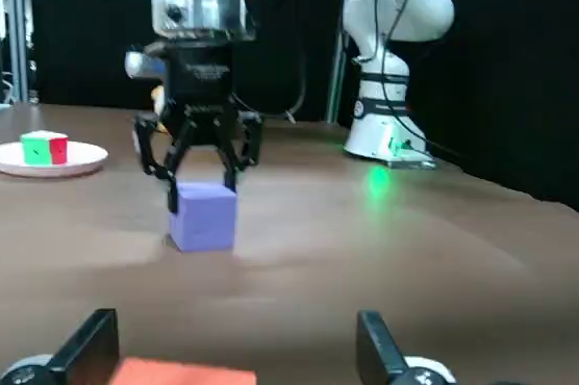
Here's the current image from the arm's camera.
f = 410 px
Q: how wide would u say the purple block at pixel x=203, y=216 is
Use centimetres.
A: 7.4 centimetres
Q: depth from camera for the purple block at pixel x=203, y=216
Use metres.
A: 0.416 metres
